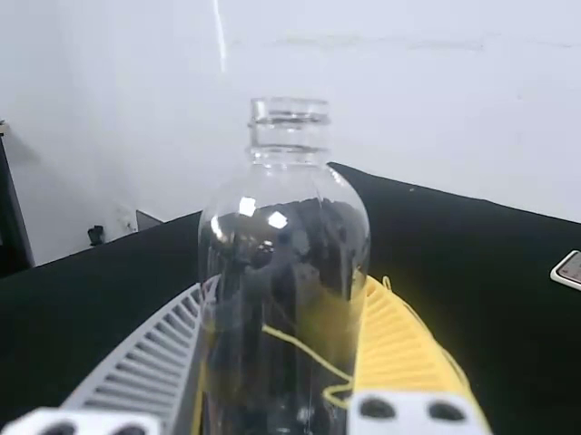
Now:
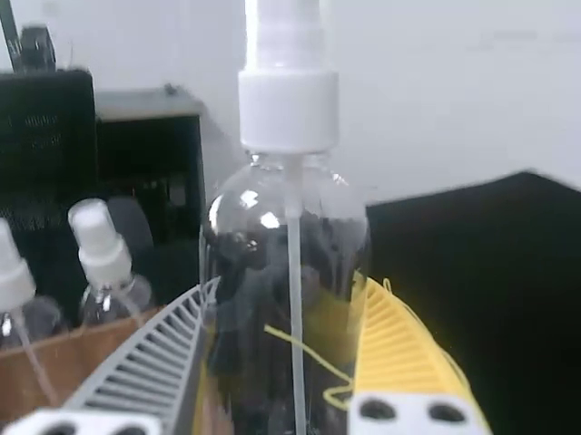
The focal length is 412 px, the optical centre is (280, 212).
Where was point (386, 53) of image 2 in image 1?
[196, 63]
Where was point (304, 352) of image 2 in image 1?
moved
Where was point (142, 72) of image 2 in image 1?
out of view
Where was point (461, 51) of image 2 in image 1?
[261, 60]
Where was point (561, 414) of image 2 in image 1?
hidden
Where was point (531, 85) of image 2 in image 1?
[321, 88]
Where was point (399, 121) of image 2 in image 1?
[220, 128]
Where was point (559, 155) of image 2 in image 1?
[351, 147]
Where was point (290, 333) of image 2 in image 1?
moved
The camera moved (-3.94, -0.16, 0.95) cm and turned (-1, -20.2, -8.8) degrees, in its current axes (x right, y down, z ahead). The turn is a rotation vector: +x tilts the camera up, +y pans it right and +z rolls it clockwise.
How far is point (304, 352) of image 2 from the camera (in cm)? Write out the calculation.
In image 1: it moved, so can't triangulate
Depth ~ 9.3 cm
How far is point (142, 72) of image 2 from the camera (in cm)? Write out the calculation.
In image 1: out of view, so can't triangulate
Depth ~ 146.7 cm
